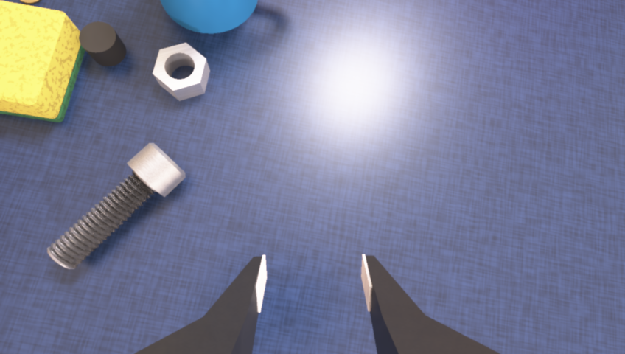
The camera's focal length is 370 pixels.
I need to center on the cap near column 102, row 43. Shift left or right? Left.
Compute the distance between the fingertips and the nut near column 177, row 60. 19.7 cm.
In tool terms, how much left/right and up/down until the tool tip points at the spot at column 473, row 277? 11.3 cm to the right, 8.0 cm down.
Is the bolt near column 118, row 206 right of the gripper or left of it? Left.
how far left right up down to get on the spot at column 493, row 37 15.0 cm to the right, 7.5 cm up.
Measure the gap from the fingertips to the spot at column 563, row 303. 22.3 cm.
How far must you still advance to be level with the cap near column 102, row 43? 15.0 cm.
